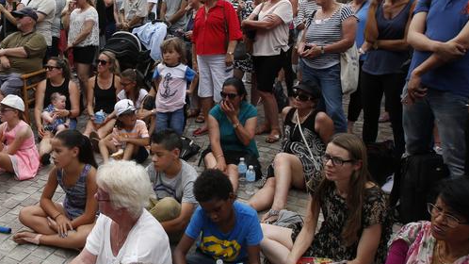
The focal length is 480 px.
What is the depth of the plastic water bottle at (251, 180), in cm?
507.0
